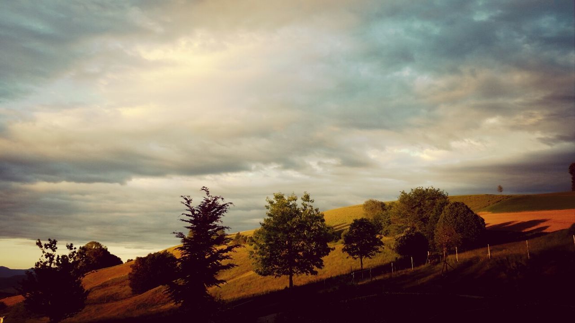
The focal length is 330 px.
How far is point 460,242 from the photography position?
44.7 meters

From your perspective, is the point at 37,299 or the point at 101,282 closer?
the point at 37,299

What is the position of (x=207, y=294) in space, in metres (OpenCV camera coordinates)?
(-6.14, 10.17, 25.34)

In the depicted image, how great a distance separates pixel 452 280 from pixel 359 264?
84.2ft

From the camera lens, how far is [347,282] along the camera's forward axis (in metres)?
38.6

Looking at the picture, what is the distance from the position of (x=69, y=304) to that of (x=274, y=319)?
58.7ft

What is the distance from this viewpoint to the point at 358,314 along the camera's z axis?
19672 mm

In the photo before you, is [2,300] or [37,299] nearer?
[37,299]

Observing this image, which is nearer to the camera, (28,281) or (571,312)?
(571,312)

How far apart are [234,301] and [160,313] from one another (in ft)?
38.1

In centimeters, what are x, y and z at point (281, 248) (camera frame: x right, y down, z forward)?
(-72, 1037, 3947)

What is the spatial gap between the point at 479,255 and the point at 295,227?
20769mm

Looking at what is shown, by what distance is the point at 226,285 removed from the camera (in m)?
53.5

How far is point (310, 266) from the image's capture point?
39875mm

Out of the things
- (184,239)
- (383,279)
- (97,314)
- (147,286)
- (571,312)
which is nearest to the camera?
(571,312)

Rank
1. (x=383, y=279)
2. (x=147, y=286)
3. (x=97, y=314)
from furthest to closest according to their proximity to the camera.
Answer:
(x=147, y=286) > (x=97, y=314) > (x=383, y=279)

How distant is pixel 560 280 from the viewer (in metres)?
21.3

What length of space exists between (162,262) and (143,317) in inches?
1205

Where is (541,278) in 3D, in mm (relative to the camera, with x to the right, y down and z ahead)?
(17230, 7954, 22406)

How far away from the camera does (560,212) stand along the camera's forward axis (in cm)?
7238

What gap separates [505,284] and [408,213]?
46242 mm

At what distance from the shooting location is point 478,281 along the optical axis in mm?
26234

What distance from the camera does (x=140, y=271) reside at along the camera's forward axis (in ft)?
235
